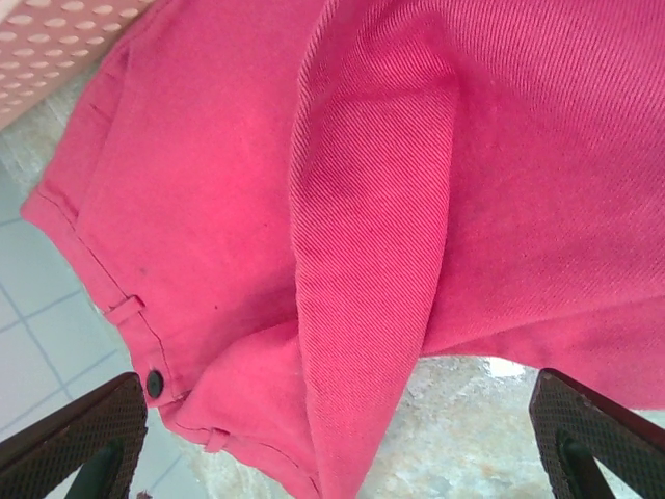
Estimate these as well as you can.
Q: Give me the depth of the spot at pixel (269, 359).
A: Looks like 22.6 cm.
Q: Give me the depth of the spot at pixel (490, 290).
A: Looks like 18.0 cm.
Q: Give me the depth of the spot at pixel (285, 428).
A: Looks like 26.1 cm.
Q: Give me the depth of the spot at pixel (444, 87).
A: Looks like 16.2 cm.
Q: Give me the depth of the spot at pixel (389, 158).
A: Looks like 16.4 cm.
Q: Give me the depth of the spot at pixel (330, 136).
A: Looks like 15.8 cm.
